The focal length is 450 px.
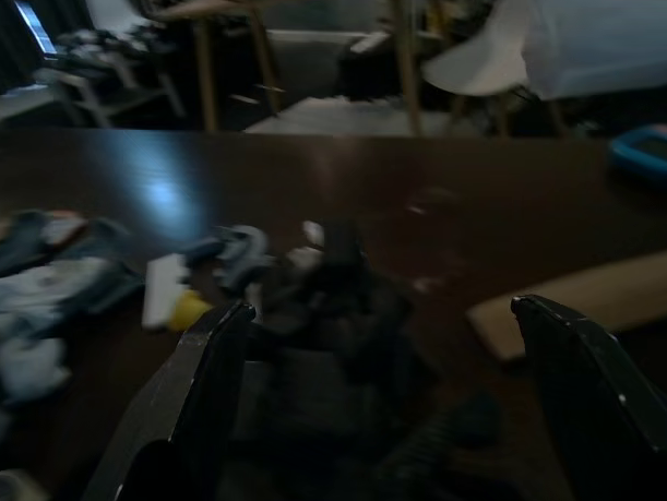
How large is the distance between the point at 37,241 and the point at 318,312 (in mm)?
300

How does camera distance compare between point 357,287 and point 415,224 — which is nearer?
point 357,287

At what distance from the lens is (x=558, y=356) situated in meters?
0.09

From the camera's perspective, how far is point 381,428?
183mm

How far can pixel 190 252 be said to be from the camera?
0.35 metres

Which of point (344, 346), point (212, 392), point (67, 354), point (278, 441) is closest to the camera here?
point (212, 392)

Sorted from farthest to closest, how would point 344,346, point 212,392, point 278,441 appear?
point 344,346 > point 278,441 > point 212,392

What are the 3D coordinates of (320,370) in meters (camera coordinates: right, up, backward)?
(-0.005, -0.043, -0.160)

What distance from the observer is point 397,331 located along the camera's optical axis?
224mm

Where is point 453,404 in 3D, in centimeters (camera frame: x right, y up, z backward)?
(6.2, -7.9, -22.9)

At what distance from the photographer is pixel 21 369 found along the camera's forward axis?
0.25m

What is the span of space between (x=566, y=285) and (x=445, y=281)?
0.07m

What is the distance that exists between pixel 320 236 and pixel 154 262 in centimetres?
17.3

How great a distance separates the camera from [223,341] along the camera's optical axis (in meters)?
0.09

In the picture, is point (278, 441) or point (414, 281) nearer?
point (278, 441)

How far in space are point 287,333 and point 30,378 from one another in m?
0.16

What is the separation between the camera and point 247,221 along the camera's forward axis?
0.39 m

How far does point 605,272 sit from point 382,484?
0.668 ft

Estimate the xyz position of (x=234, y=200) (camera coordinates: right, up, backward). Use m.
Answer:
(-0.094, 0.048, -0.424)

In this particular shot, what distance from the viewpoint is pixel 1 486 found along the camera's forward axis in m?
0.23

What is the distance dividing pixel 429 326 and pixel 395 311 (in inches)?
2.26

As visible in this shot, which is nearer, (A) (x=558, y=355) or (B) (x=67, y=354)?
(A) (x=558, y=355)

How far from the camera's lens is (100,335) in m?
0.31
